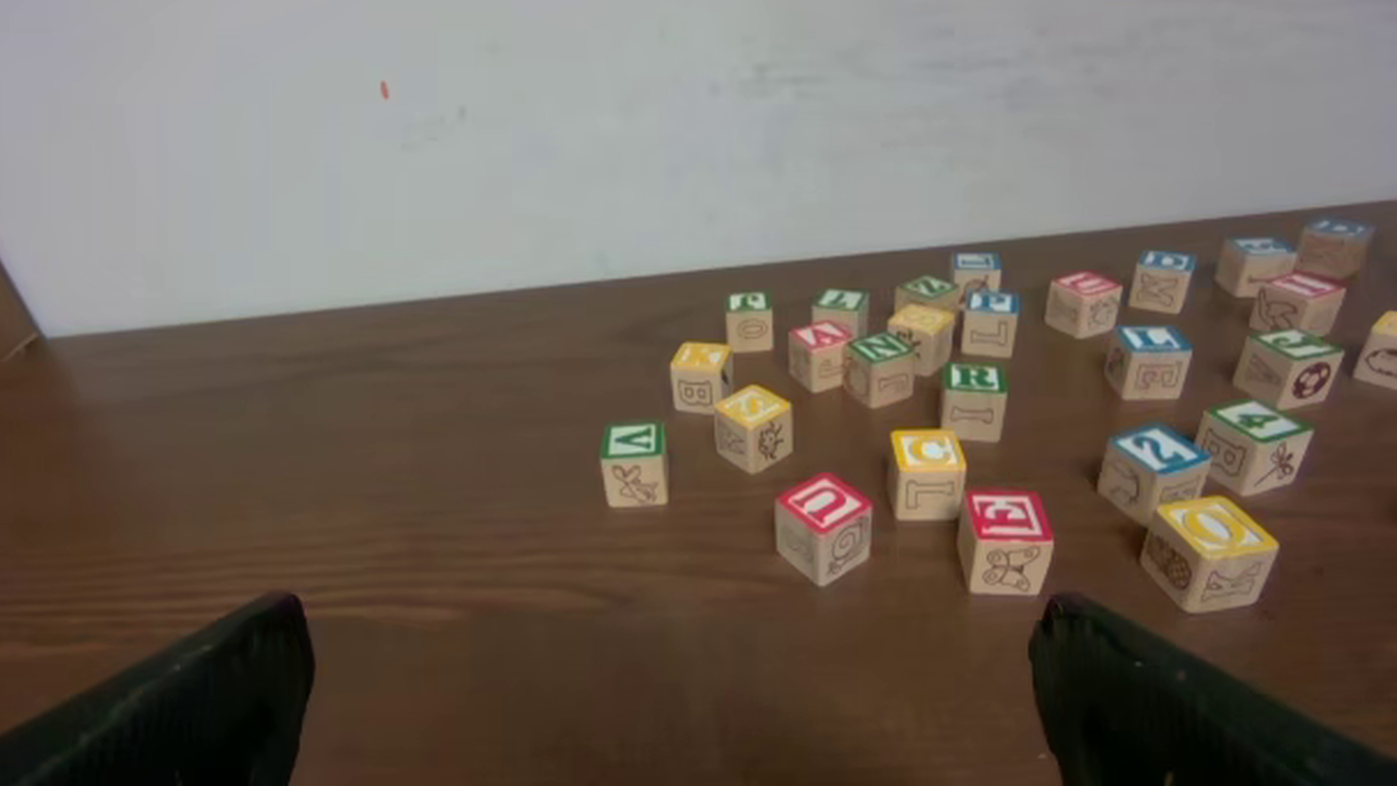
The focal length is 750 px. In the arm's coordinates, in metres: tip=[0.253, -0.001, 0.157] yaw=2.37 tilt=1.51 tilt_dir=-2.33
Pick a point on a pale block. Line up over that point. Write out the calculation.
Pale block: at (1006, 535)
Where the gripper would land: below the image
Gap right in the image ≈ 0.121 m
Gap up in the image ≈ 0.155 m
Image right, in the arm's axes = (cos(yaw), sin(yaw)) = (cos(2.37), sin(2.37)) = (-0.717, 0.697)
Image up, in the arm's axes = (-sin(yaw), cos(yaw)) = (-0.697, -0.717)
Move = gap right * image right + gap up * image up = 0.121 * (-0.717, 0.697) + 0.155 * (-0.697, -0.717) = (-0.195, -0.027) m
Goal = tip + move = (0.253, -0.001) + (-0.195, -0.027) = (0.058, -0.028) m
Length of the move = sqrt((-0.195)^2 + (-0.027)^2) = 0.197 m
Lined up already (within 0.02 m)? 0.197 >= 0.02, so no
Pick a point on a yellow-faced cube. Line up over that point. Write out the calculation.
Yellow-faced cube: at (1209, 552)
Where the gripper would land: below the image
Gap right in the image ≈ 0.190 m
Gap up in the image ≈ 0.140 m
Image right, in the arm's axes = (cos(yaw), sin(yaw)) = (cos(2.37), sin(2.37)) = (-0.717, 0.697)
Image up, in the arm's axes = (-sin(yaw), cos(yaw)) = (-0.697, -0.717)
Move = gap right * image right + gap up * image up = 0.190 * (-0.717, 0.697) + 0.140 * (-0.697, -0.717) = (-0.234, 0.032) m
Goal = tip + move = (0.253, -0.001) + (-0.234, 0.032) = (0.019, 0.031) m
Length of the move = sqrt((-0.234)^2 + 0.032^2) = 0.236 m
Lined up already (within 0.02 m)? 0.236 >= 0.02, so no
